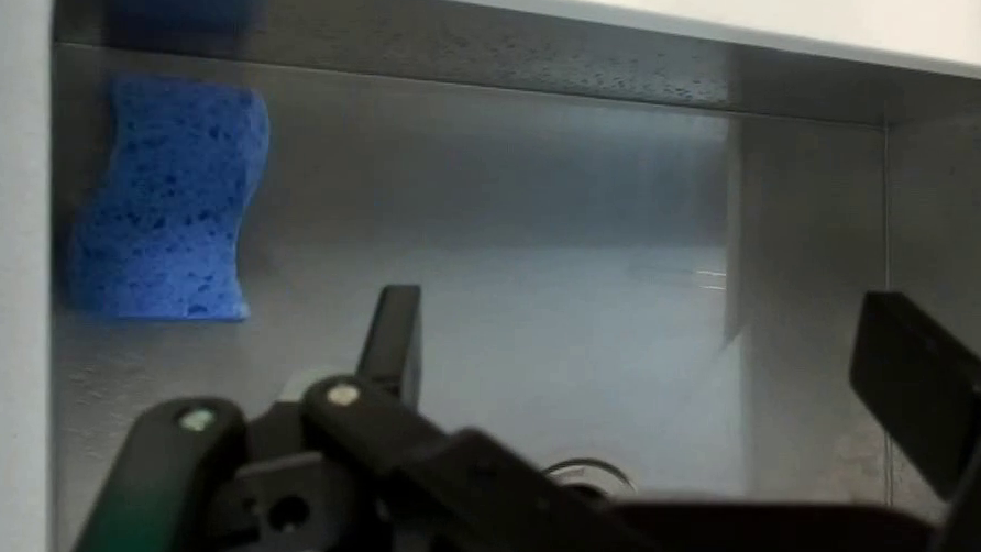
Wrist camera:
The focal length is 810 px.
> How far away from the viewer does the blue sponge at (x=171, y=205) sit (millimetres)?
~372 mm
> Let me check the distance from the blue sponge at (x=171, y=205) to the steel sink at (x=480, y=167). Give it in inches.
~6.9 in
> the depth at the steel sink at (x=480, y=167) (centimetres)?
~47.2 cm
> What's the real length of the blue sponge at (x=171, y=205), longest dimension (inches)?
~4.4 in
